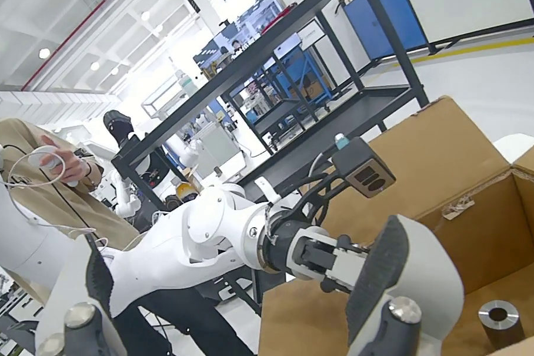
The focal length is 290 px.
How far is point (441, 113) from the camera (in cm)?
35.5
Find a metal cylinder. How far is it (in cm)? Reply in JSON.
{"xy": [500, 318], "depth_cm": 30.5}
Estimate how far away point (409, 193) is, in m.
0.36
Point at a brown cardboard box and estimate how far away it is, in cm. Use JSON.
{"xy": [521, 236], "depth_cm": 34.6}
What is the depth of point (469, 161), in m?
0.33
